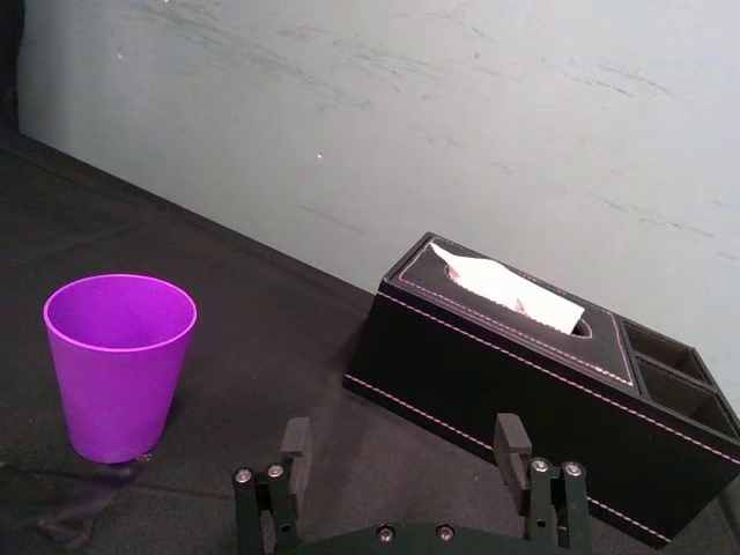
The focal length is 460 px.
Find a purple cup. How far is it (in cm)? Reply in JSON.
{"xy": [119, 328], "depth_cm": 24.6}
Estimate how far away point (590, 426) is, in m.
0.280
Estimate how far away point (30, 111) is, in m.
0.883
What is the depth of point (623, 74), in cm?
54.9
